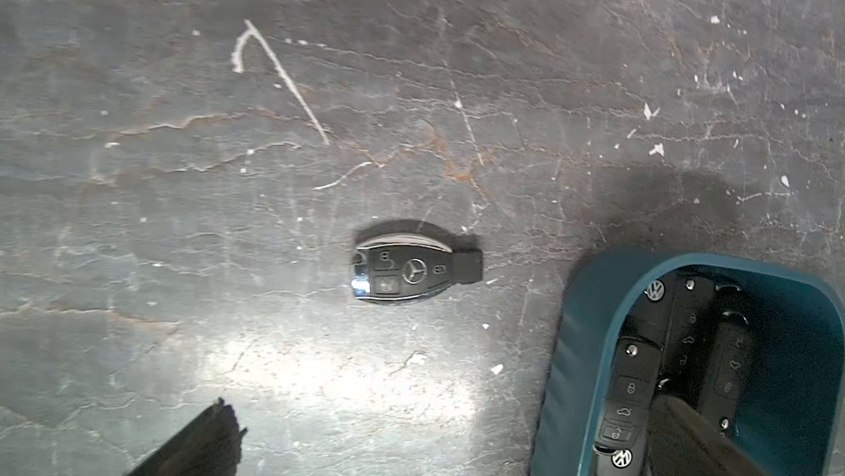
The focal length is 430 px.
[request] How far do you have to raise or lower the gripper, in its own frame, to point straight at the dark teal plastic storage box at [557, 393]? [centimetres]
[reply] 12 cm down
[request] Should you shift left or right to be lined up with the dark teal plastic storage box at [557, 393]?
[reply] right
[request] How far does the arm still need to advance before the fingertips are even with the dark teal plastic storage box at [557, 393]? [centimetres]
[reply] 11 cm
